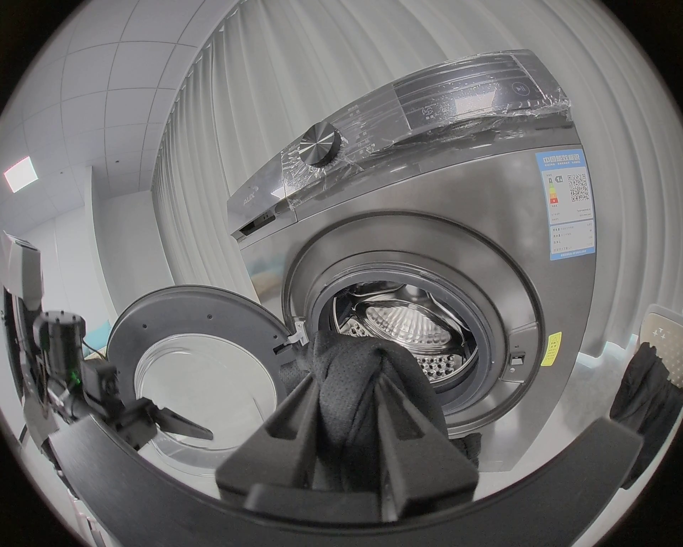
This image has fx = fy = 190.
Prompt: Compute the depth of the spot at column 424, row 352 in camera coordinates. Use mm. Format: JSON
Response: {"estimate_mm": 555}

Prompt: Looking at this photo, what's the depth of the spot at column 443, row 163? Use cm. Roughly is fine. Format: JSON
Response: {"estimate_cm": 15}

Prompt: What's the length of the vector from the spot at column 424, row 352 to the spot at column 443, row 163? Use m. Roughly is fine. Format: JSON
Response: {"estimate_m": 0.57}

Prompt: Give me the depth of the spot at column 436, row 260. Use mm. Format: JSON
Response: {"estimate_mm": 205}

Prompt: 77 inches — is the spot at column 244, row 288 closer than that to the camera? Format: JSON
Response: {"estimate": true}

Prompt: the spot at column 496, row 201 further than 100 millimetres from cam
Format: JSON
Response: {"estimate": true}

